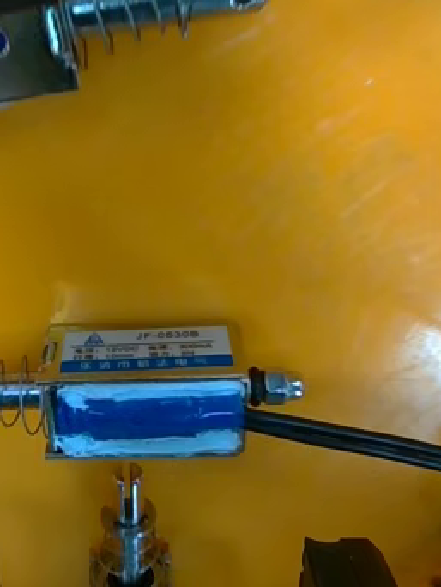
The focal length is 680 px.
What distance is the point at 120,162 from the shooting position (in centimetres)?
9.2

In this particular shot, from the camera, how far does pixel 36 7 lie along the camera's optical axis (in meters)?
0.066

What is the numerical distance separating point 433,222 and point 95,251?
51 millimetres

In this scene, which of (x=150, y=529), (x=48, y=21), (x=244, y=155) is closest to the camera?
(x=48, y=21)

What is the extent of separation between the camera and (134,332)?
0.339 feet

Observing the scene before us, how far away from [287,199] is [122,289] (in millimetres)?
28

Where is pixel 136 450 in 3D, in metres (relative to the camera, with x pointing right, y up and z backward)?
(-0.013, -0.023, -0.101)

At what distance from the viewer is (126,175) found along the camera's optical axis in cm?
9.3

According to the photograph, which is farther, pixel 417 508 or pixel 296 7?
pixel 417 508

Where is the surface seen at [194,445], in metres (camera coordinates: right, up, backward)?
(-0.004, -0.022, -0.101)

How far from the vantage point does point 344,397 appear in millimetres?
120

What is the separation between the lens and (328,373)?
0.384 ft

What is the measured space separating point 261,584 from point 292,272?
73 millimetres

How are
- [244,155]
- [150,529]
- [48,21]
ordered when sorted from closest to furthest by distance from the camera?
[48,21], [244,155], [150,529]

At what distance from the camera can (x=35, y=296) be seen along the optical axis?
10.0cm

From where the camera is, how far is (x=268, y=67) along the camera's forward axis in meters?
0.089

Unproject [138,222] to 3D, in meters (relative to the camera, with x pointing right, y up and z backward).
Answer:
(-0.012, 0.010, -0.097)

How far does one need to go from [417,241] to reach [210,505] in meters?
0.062

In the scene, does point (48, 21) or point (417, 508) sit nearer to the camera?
point (48, 21)

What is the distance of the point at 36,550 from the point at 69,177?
0.076m

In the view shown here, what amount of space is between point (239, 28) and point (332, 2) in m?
0.012

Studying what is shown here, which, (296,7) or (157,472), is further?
(157,472)

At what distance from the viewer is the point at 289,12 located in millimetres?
85
